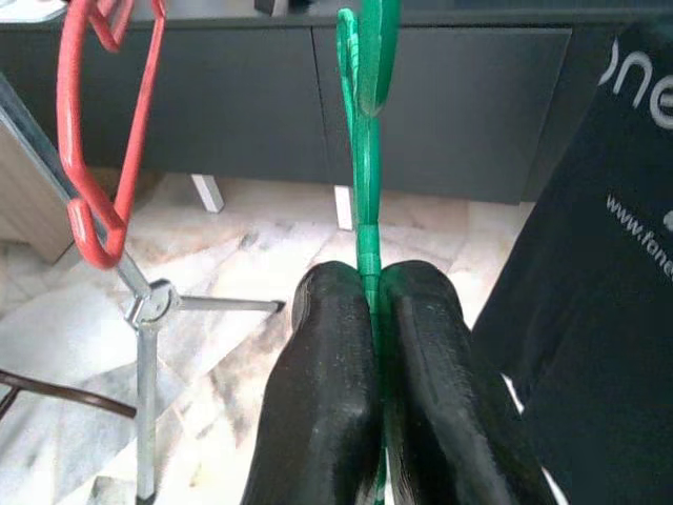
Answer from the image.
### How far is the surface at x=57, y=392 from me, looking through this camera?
~78.2 cm

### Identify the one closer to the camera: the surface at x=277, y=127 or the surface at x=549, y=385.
the surface at x=549, y=385

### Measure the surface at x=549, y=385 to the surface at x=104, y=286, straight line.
~105.4 cm

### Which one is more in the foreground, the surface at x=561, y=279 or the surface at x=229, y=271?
the surface at x=561, y=279

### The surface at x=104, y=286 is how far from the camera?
~109.1 cm

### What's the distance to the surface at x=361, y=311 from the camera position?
~7.4 cm

